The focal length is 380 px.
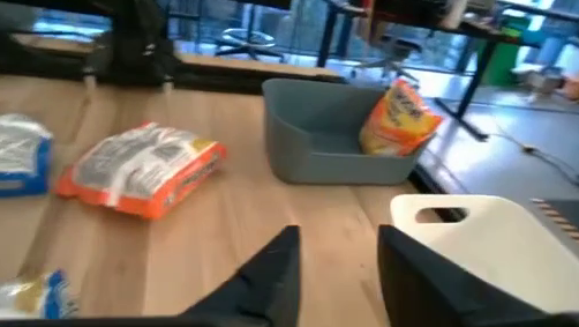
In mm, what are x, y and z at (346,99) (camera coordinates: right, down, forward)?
(81, -90, 529)

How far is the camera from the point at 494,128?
10.261 ft

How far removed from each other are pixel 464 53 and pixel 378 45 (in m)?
1.38

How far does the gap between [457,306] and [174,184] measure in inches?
12.86

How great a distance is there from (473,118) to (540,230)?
330.2cm

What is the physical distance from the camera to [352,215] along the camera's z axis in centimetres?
41.2

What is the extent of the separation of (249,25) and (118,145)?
329.7 cm

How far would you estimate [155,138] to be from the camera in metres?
0.39

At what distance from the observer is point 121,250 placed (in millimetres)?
317

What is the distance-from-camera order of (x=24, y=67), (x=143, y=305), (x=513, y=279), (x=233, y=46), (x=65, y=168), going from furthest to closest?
(x=233, y=46), (x=24, y=67), (x=65, y=168), (x=513, y=279), (x=143, y=305)

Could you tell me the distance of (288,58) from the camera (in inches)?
139.89

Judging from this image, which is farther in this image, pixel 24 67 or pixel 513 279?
pixel 24 67

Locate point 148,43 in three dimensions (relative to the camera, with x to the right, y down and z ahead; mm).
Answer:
(-208, -177, 568)

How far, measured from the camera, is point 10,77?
539 millimetres

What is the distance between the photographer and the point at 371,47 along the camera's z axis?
11.212 ft

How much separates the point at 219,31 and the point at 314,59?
0.92 metres

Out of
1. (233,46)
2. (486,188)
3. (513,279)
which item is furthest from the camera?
(233,46)

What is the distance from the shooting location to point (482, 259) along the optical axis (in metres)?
0.36

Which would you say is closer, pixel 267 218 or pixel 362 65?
pixel 267 218

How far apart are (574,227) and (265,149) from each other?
2.31 meters

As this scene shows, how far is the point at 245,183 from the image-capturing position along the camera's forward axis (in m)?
0.43

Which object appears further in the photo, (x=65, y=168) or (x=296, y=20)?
(x=296, y=20)

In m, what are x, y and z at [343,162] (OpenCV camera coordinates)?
(0.062, -0.001, 0.425)
